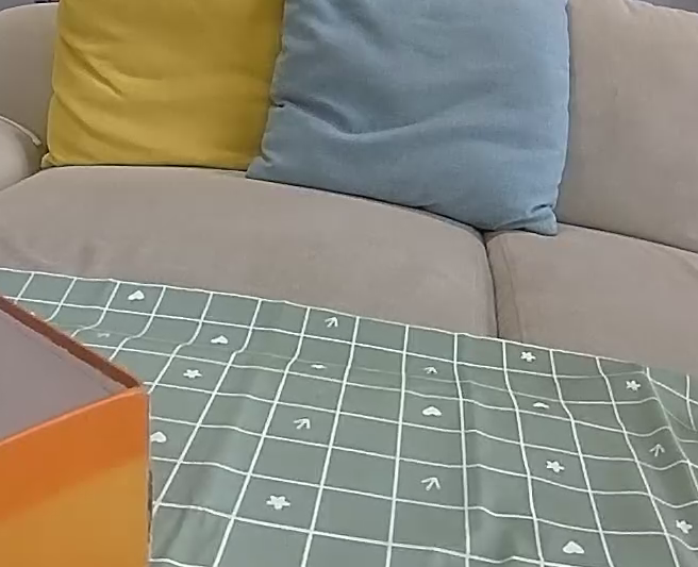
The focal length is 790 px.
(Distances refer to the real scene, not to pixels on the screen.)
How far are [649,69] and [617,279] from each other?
421 mm

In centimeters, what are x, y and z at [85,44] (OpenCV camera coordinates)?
(-40.6, -40.3, 120.8)

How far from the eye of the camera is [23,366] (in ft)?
1.426

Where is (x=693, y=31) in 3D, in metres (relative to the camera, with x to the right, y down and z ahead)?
(0.568, -0.433, 1.181)

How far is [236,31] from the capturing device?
46.56 inches

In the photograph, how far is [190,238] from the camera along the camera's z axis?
88.4cm

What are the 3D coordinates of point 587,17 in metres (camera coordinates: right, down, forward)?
(0.381, -0.429, 1.175)

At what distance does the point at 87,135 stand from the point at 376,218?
50.0 cm

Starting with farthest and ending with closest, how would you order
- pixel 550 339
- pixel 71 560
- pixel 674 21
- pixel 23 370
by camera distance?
1. pixel 674 21
2. pixel 550 339
3. pixel 23 370
4. pixel 71 560

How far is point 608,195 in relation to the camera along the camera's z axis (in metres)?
1.143

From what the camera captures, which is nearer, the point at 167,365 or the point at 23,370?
the point at 23,370

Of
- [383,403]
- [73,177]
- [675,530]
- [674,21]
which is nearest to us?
[675,530]

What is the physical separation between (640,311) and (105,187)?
0.694 meters

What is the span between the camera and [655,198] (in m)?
1.144

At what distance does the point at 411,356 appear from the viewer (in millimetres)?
699

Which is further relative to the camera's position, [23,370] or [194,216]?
[194,216]

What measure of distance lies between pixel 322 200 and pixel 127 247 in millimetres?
308

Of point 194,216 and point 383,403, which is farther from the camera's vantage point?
point 194,216

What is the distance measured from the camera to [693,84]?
3.809 ft

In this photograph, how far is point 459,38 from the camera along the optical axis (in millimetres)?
1115

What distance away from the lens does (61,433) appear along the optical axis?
1.055 ft

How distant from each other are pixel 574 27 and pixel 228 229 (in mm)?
649

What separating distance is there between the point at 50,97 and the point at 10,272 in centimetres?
58.5
